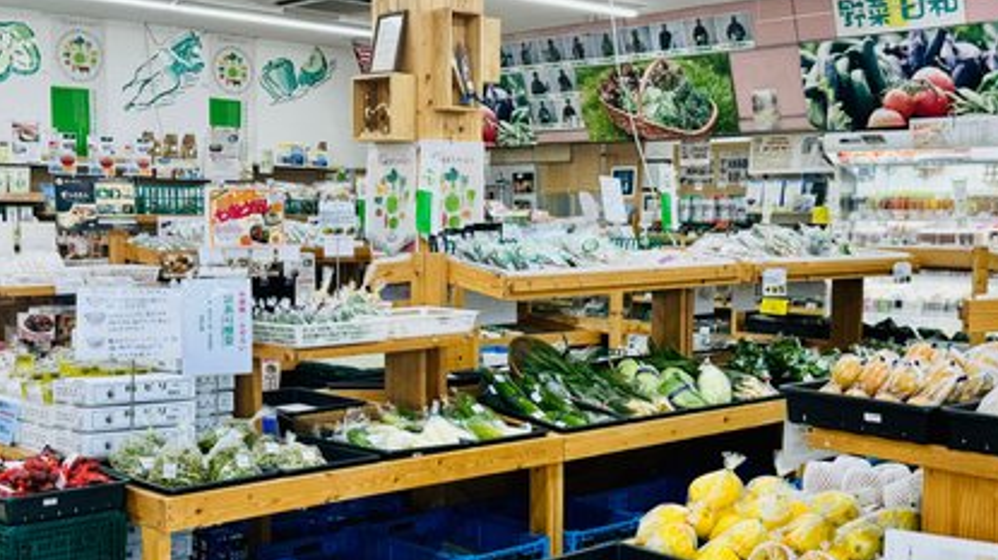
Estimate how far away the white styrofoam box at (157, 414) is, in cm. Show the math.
Edge pixels: (127, 415), (197, 412)
True size ≈ 24.4 cm
Size in pixels = √((197 − 127)² + (415 − 412)²) = 70 px
Focal length ≈ 1290 px
Depth = focal length × true size ÷ size in pixels = 1290 × 24.4 ÷ 70 = 449.7 cm
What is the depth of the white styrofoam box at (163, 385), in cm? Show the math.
Edge pixels: (133, 388), (195, 385)
True size ≈ 21.7 cm
Size in pixels = √((195 − 133)² + (388 − 385)²) = 62 px
Depth = focal length × true size ÷ size in pixels = 1290 × 21.7 ÷ 62 = 451.5 cm
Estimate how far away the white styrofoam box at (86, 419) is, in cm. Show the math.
Edge pixels: (51, 418), (132, 418)
True size ≈ 27.6 cm
Size in pixels = 132 − 51 = 81 px
Depth = focal length × true size ÷ size in pixels = 1290 × 27.6 ÷ 81 = 439.6 cm
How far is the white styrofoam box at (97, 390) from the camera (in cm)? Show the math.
Edge pixels: (51, 393), (133, 388)
True size ≈ 27.6 cm
Size in pixels = √((133 − 51)² + (393 − 388)²) = 82 px
Depth = focal length × true size ÷ size in pixels = 1290 × 27.6 ÷ 82 = 434.2 cm
